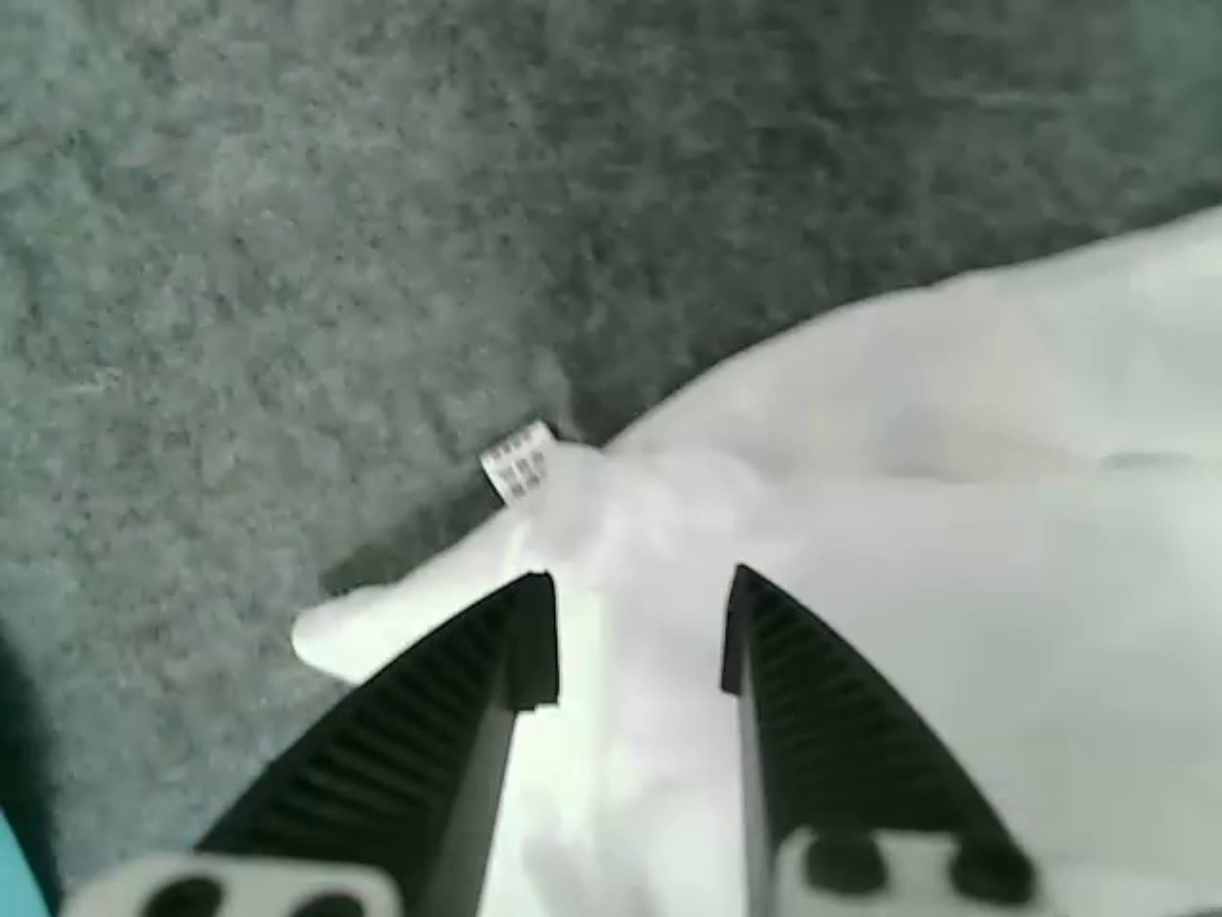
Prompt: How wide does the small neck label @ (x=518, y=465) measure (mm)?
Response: 14 millimeters.

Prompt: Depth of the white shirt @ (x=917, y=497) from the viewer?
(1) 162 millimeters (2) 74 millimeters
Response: 1

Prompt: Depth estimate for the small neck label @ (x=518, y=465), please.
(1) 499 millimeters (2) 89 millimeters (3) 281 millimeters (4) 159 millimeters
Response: 4

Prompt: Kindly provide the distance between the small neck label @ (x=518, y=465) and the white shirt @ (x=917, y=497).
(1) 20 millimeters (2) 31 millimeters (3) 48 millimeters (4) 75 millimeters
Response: 4

